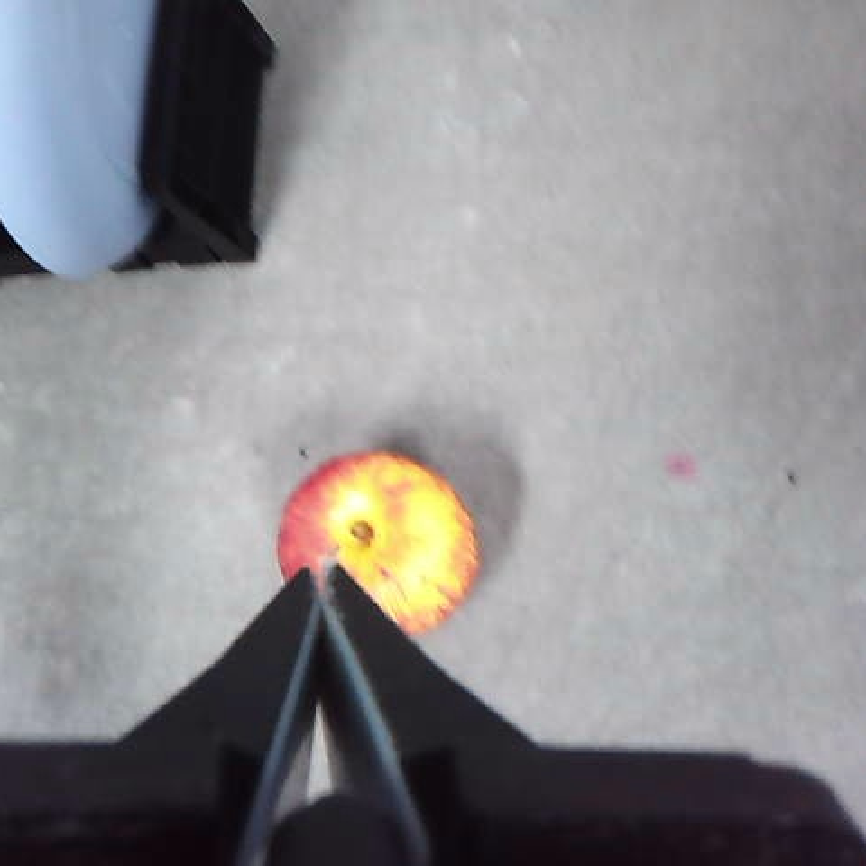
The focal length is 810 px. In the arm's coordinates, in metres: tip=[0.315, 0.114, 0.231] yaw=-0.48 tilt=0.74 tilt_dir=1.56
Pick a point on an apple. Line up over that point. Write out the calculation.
Apple: at (372, 513)
Where the gripper would land: (524, 632)
Error right in the picture ≈ -0.043 m
Error up in the picture ≈ 0.040 m
Picture right, in the arm's axes = (cos(yaw), sin(yaw)) = (cos(-0.48), sin(-0.48)) = (0.887, -0.462)
Picture up, in the arm's axes = (-sin(yaw), cos(yaw)) = (0.462, 0.887)
Move = error right * picture right + error up * picture up = -0.043 * (0.887, -0.462) + 0.040 * (0.462, 0.887) = (-0.020, 0.055) m
Goal = tip + move = (0.315, 0.114) + (-0.020, 0.055) = (0.295, 0.169) m
Length of the move = sqrt((-0.020)^2 + 0.055^2) = 0.059 m
Already lined up (within 0.02 m)? 0.059 >= 0.02, so no
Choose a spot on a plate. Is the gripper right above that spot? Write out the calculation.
Plate: at (44, 80)
Where the gripper would land: (524, 632)
Error right in the picture ≈ -0.127 m
Error up in the picture ≈ 0.177 m
Picture right, in the arm's axes = (cos(yaw), sin(yaw)) = (cos(-0.48), sin(-0.48)) = (0.887, -0.462)
Picture up, in the arm's axes = (-sin(yaw), cos(yaw)) = (0.462, 0.887)
Move = error right * picture right + error up * picture up = -0.127 * (0.887, -0.462) + 0.177 * (0.462, 0.887) = (-0.031, 0.216) m
Goal = tip + move = (0.315, 0.114) + (-0.031, 0.216) = (0.284, 0.330) m
Length of the move = sqrt((-0.031)^2 + 0.216^2) = 0.218 m
Lined up (within 0.02 m)? 0.218 >= 0.02, so no
